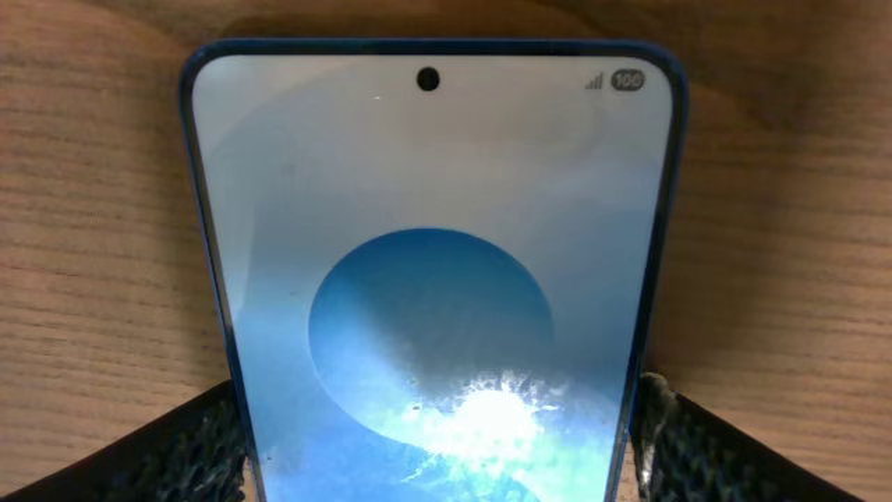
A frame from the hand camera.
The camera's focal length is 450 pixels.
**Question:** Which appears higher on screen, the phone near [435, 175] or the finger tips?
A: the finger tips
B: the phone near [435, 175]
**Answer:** B

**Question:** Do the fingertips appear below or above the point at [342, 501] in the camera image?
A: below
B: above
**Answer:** B

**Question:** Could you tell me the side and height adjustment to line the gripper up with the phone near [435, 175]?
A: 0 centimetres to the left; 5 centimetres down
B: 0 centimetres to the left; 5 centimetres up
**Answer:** B

